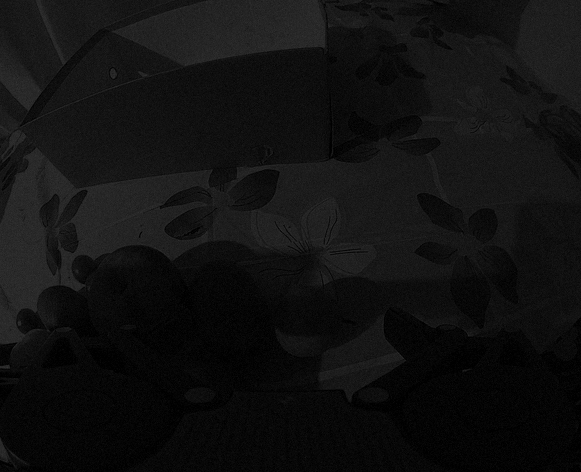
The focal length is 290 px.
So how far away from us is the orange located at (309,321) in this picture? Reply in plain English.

The orange located at (309,321) appears at a camera distance of 15.6 centimetres.

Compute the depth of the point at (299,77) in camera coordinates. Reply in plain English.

Along the camera's viewing axis, the point at (299,77) is 16.6 centimetres out.

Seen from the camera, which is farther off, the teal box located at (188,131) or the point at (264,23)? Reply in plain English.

Of the two, the teal box located at (188,131) and the point at (264,23), the farther is the point at (264,23).

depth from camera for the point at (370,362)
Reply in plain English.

The depth of the point at (370,362) is 17.2 centimetres.

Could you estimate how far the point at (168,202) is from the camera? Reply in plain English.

Looking through the camera, the point at (168,202) is about 24.6 centimetres away.

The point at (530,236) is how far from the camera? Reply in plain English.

In camera coordinates, the point at (530,236) has a depth of 19.6 centimetres.

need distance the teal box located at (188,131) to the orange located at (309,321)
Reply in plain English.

The straight-line distance between the teal box located at (188,131) and the orange located at (309,321) is 16.4 centimetres.

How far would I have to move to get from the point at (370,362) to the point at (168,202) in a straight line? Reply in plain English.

Straight-line distance, the point at (370,362) to the point at (168,202): 20.9 centimetres.

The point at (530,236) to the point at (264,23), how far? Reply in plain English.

A straight line from the point at (530,236) to the point at (264,23) would be 37.6 centimetres long.

